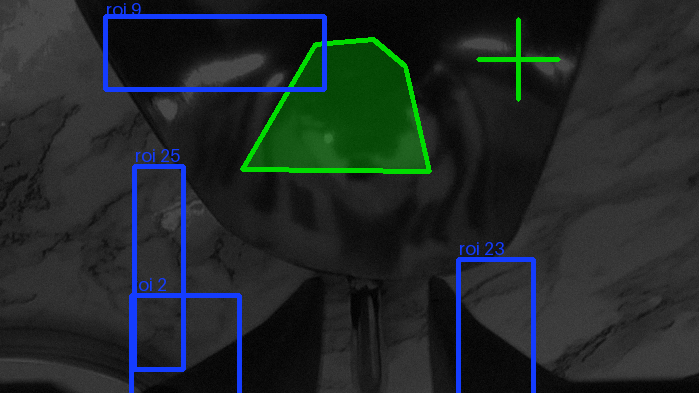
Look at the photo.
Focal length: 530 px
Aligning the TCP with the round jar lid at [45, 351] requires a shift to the left.
